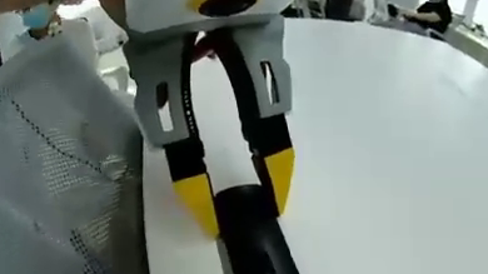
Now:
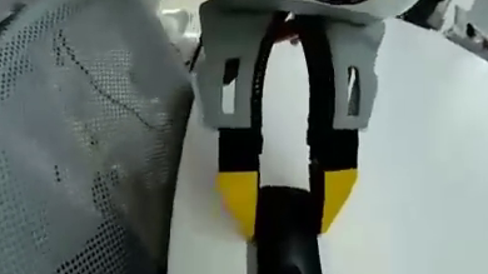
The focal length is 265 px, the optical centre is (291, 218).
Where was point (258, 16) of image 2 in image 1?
[172, 43]
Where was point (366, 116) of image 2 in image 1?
[287, 100]
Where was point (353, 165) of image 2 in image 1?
[288, 145]
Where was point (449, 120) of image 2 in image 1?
[382, 94]
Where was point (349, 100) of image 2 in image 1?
[270, 91]
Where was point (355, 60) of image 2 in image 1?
[265, 55]
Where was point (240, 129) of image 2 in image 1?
[182, 141]
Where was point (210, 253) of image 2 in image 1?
[185, 261]
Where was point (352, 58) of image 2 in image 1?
[261, 54]
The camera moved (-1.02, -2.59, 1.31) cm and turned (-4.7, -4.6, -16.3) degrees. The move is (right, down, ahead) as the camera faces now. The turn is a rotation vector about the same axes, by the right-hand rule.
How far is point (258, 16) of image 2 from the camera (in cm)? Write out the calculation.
In image 1: (172, 43)
Lens distortion: too large to triangulate
Depth by eye ≈ 9.6 cm
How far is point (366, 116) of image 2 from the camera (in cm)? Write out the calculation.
In image 1: (287, 100)
Lens distortion: too large to triangulate
Depth by eye ≈ 13.5 cm
